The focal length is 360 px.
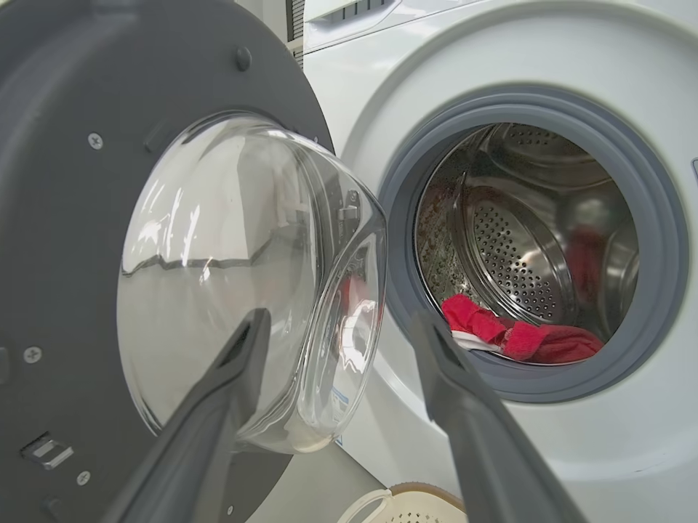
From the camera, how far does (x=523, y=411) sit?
396 mm

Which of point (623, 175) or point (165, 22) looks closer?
point (165, 22)

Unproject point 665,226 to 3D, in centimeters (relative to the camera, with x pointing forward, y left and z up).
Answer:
(27.3, -23.9, 2.7)

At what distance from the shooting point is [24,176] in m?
0.135

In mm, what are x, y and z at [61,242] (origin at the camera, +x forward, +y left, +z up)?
(149, 128, 9)

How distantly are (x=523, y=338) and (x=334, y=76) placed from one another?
41.4cm

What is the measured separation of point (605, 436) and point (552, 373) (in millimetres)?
69

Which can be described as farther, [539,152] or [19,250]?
[539,152]

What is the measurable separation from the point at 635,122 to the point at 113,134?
1.155 ft

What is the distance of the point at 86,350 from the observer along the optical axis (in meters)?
0.163

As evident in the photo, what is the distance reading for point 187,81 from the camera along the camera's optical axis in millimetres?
206

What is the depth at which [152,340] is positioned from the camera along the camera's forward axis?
19.3 cm

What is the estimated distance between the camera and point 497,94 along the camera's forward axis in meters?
0.337

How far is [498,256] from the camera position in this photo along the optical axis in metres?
0.747

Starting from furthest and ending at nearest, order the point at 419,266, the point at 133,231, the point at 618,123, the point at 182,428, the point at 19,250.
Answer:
the point at 419,266 → the point at 618,123 → the point at 133,231 → the point at 19,250 → the point at 182,428

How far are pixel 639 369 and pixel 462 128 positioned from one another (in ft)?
0.892

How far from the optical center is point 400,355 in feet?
1.682

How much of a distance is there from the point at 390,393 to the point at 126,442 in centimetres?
39.6

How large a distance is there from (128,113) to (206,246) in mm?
80

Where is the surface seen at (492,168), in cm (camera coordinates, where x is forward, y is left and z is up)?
(69.1, -27.3, 17.6)

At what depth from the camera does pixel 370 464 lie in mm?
610

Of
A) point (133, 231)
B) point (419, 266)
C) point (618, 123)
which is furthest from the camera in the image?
point (419, 266)

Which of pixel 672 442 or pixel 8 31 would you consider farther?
pixel 672 442
